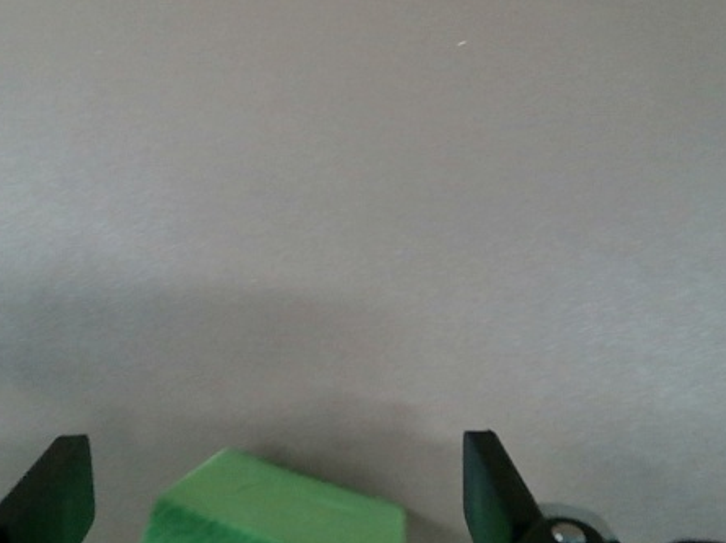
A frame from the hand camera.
finger alignment to the green cube (centimeters; use signs: + is right and up): (-0.2, -1.5)
range to the green cube (centimeters): 15.2
